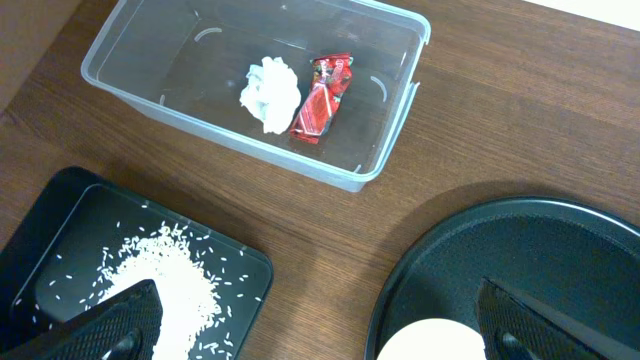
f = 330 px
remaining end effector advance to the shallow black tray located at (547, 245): 21 centimeters
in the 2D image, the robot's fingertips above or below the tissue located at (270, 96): below
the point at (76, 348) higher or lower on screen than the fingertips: lower
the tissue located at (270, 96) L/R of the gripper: left
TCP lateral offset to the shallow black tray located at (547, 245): right: 25 centimeters
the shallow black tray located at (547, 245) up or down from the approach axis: down
